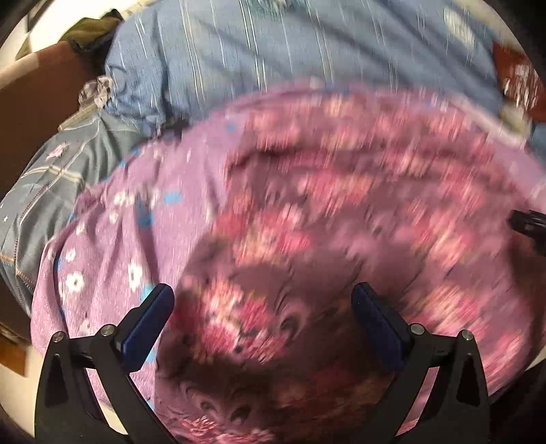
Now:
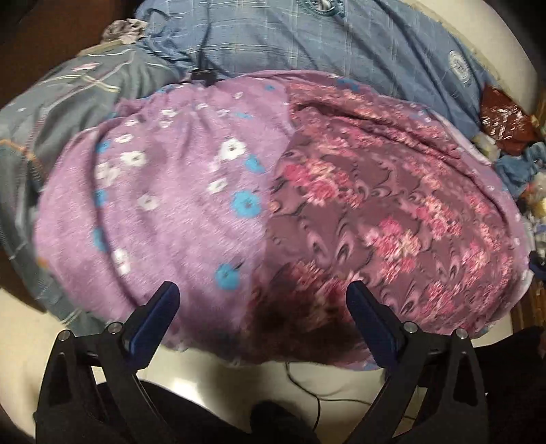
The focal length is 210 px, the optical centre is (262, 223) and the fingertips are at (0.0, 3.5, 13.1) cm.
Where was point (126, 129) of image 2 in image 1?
[74, 240]
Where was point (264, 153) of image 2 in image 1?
[171, 270]
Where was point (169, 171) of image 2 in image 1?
[95, 300]
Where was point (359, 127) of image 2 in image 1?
[331, 170]
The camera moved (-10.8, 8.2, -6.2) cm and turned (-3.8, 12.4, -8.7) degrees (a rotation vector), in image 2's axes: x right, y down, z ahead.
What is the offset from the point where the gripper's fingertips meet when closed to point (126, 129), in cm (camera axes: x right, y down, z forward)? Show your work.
Same point in image 1: (74, 240)
Lens distortion: too large to triangulate
Depth by eye ≈ 19.0 cm
Right of the camera ≈ -15.9 cm
Down from the camera ≈ -11.0 cm
Offset = (right, down, depth) - fingertips = (-15.9, -11.0, 19.0) - (0.0, 3.5, 13.1) = (-15.9, -14.5, 5.9) cm
Is that point where the fingertips would close? no
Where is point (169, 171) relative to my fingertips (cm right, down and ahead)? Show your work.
Same point in image 1: (95, 300)
Lens distortion: too large to triangulate
Depth by eye ≈ 17.5 cm
Right of the camera ≈ -8.5 cm
Down from the camera ≈ -4.7 cm
Offset = (right, down, depth) - fingertips = (-8.5, -4.7, 17.5) - (0.0, 3.5, 13.1) = (-8.5, -8.2, 4.4) cm
Is that point where the fingertips would close? no
